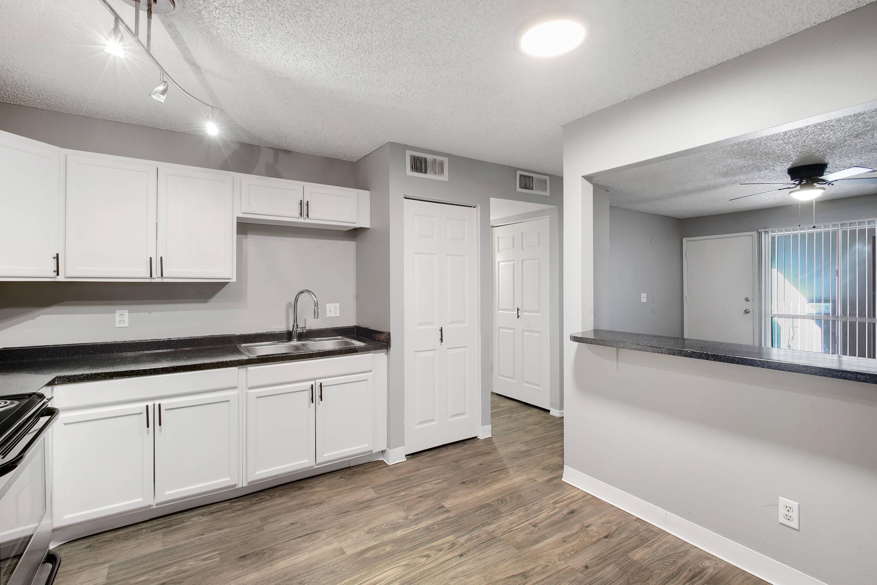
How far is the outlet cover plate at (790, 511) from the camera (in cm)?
180.7
